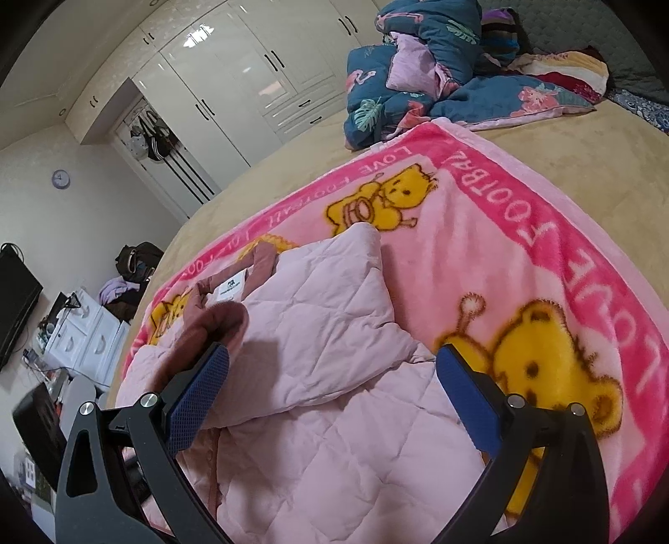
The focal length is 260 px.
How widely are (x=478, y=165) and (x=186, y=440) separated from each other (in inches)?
19.13

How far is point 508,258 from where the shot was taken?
0.757 ft

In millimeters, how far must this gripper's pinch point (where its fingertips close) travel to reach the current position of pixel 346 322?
109

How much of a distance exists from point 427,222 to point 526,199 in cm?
14.9

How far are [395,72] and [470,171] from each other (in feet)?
1.646

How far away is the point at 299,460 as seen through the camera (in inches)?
7.18

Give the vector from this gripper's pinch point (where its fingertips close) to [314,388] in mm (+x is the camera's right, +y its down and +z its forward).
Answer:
(-17, 63, 81)

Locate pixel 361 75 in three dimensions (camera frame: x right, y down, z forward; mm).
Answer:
(102, -689, 690)

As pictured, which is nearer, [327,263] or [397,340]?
[397,340]

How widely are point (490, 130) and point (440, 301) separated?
0.470 m

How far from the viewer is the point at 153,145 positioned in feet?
7.588

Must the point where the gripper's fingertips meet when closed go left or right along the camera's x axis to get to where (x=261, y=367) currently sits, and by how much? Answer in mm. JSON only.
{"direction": "left", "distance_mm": 75}

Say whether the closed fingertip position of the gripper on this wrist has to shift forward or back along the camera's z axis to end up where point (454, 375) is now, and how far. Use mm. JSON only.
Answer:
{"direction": "back", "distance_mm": 39}

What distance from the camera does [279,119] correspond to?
6.939 feet

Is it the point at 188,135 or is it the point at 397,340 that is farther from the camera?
the point at 188,135

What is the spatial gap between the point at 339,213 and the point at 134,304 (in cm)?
171.5

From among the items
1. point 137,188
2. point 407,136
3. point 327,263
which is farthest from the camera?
point 137,188

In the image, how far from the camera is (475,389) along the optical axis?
0.073 m

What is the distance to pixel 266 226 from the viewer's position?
24.42 inches

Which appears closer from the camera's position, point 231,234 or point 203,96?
point 231,234

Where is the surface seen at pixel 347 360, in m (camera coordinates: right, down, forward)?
(0.013, 0.074, 0.214)

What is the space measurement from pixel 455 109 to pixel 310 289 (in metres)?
0.597

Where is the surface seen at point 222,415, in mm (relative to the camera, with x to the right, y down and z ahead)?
(-122, 156, 236)

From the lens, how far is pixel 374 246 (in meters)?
0.298

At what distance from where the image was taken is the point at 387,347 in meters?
0.212

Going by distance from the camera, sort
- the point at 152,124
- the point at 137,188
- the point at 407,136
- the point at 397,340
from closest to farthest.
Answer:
the point at 397,340 < the point at 407,136 < the point at 152,124 < the point at 137,188

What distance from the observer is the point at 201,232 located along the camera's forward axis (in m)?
1.074
